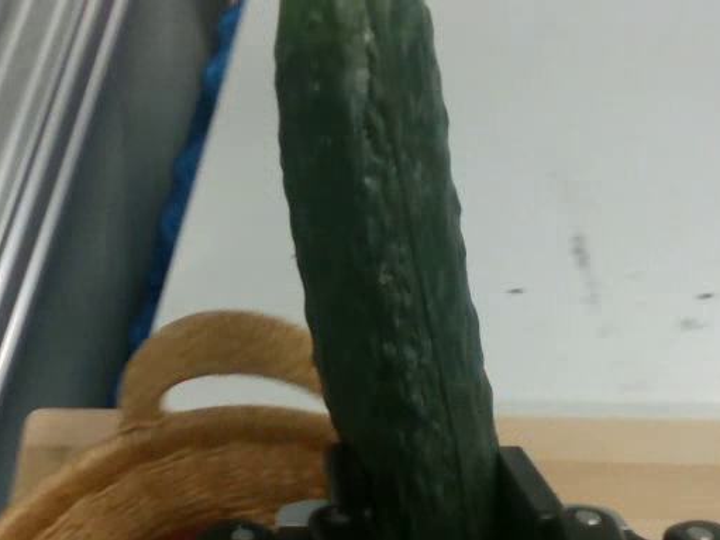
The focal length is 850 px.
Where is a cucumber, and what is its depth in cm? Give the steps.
Position in the image: (392, 310)
Edge pixels: (309, 325), (470, 300)
Span in pixels = sqrt((470 - 309)^2 + (325 - 300)^2) = 163 px
Actual span ≈ 3.0 cm
Depth = focal length * actual span / span in pixels = 850 * 3.0 / 163 = 15.6 cm
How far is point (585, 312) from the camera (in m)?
0.422
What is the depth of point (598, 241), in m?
0.436
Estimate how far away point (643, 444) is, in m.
0.363
